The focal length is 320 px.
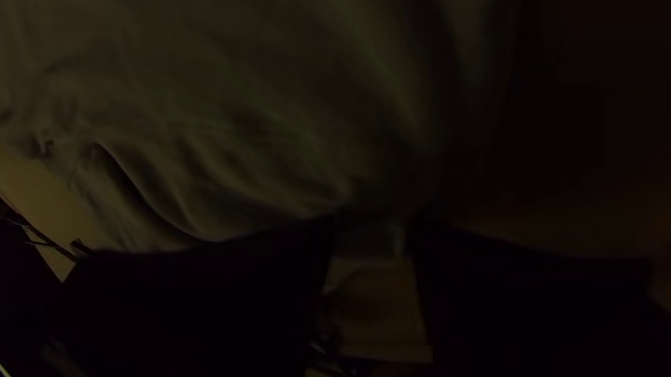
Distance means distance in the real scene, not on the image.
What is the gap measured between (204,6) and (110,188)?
0.359 ft

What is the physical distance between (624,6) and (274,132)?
0.385 feet

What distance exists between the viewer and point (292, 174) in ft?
0.364

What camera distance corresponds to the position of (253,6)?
7.6 cm

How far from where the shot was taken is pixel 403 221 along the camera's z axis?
0.330ft

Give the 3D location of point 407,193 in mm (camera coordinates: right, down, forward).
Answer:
(23, 2, 104)

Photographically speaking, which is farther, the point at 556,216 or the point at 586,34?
the point at 556,216

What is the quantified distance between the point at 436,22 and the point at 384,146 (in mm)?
40

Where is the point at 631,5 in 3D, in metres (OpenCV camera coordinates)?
(0.084, -0.049, 0.050)

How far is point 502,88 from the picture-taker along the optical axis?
3.06 inches

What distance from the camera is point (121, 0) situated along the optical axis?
80 mm

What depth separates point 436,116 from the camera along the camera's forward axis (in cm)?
8.5

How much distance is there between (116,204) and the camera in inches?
5.30

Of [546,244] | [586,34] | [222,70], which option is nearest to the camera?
[586,34]

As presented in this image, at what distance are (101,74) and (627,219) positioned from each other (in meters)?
0.236

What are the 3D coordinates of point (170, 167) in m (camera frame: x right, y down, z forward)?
(-0.070, -0.006, 0.122)

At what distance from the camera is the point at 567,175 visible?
9.2 cm

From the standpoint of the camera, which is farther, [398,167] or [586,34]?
[398,167]

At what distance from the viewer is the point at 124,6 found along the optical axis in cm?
8.2

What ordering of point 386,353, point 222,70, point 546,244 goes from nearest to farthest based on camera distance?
point 222,70
point 546,244
point 386,353

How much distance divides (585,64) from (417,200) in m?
0.069
